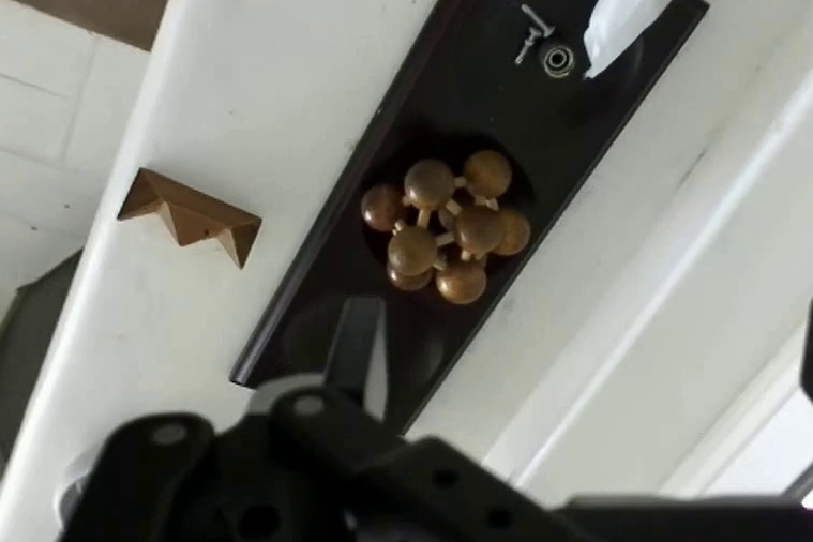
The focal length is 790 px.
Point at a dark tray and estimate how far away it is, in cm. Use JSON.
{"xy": [468, 102], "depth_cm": 37.4}
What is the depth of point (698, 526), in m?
0.092
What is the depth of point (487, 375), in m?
0.476
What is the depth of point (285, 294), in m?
0.415
